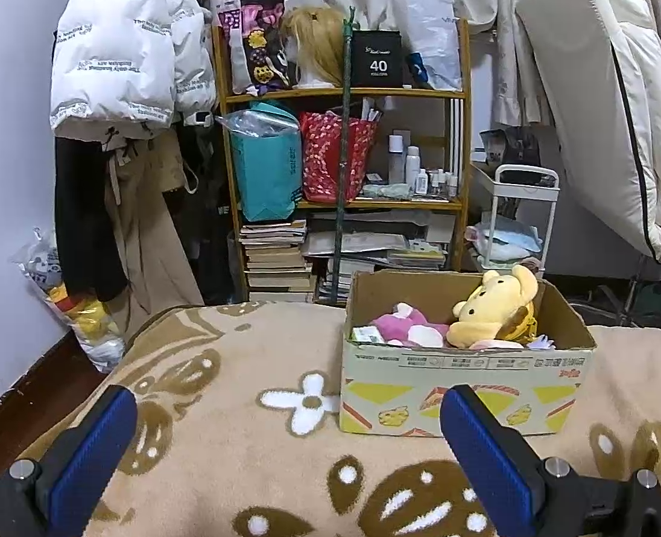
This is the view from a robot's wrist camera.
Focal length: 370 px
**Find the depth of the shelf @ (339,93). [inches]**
36.4

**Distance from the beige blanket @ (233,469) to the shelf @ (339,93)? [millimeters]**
914

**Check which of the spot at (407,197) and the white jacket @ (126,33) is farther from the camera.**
spot at (407,197)

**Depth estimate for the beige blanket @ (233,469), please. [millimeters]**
295

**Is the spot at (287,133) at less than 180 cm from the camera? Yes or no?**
Yes

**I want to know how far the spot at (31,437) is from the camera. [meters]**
0.758

